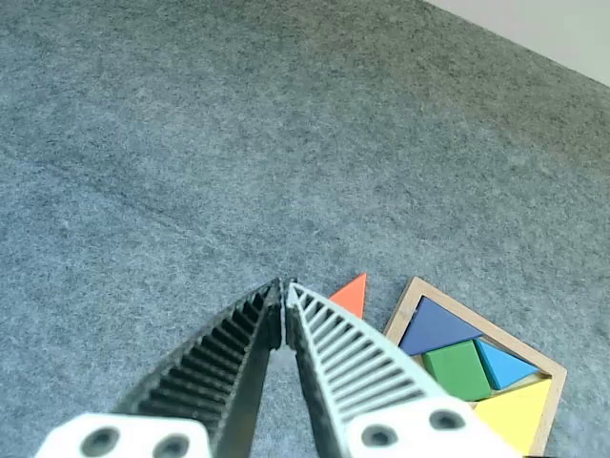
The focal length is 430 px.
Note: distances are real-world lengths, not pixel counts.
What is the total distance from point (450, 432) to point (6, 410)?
25.6cm

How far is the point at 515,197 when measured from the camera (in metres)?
0.344

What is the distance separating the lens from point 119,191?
0.942 feet

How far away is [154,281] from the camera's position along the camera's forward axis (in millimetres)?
272

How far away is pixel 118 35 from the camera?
32.8cm

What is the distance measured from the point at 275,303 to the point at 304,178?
0.199m

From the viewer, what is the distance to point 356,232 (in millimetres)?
307

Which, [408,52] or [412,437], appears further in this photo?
[408,52]

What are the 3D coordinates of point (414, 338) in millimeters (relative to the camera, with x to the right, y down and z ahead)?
(71, 71, 280)

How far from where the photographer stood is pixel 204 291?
274 millimetres

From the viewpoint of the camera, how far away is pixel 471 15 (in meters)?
0.400

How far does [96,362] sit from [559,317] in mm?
313

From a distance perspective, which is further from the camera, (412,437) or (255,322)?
(255,322)

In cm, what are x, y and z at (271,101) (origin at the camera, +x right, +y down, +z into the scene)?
(-2.6, -9.8, 33.3)

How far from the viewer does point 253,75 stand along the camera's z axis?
339mm

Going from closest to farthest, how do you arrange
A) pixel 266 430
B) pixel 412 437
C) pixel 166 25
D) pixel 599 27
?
pixel 412 437 < pixel 266 430 < pixel 166 25 < pixel 599 27

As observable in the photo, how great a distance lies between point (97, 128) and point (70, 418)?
185 millimetres

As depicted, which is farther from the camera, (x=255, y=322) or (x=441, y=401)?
(x=255, y=322)

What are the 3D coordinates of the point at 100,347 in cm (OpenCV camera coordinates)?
(-11.9, 7.0, 25.3)

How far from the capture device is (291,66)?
13.70 inches

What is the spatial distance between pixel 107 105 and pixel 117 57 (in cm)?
4.3

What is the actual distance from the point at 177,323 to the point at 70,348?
0.061 meters

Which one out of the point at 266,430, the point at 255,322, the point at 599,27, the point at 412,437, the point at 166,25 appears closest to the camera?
the point at 412,437
